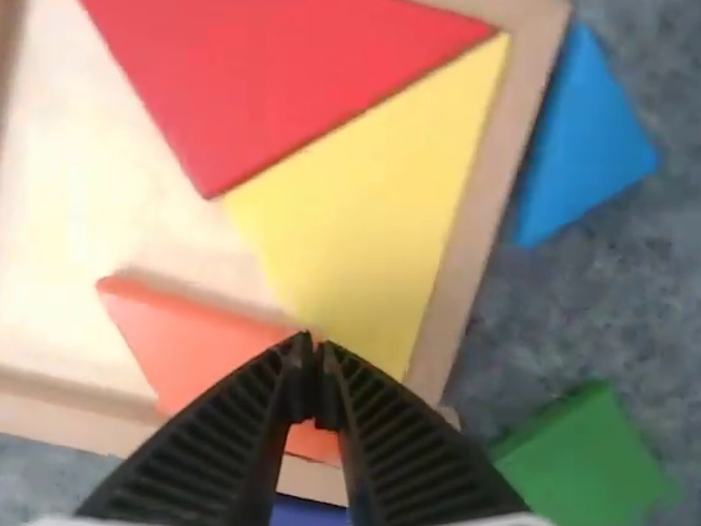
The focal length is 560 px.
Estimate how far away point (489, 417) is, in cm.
13.8
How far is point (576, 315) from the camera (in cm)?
13.3
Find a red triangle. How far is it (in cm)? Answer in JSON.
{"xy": [259, 67], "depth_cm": 11.2}
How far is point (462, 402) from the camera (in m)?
0.14
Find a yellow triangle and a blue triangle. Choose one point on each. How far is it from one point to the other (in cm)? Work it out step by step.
Yellow triangle: at (371, 240), depth ≈ 11.9 cm
Blue triangle: at (577, 139), depth ≈ 11.6 cm
Gap in the image plane ≈ 4.7 cm
Depth gap = 11.9 − 11.6 = 0.3 cm
Total distance = √(gap in the image plane² + depth gap²) = √(4.7² + 0.3²) = 4.7 cm
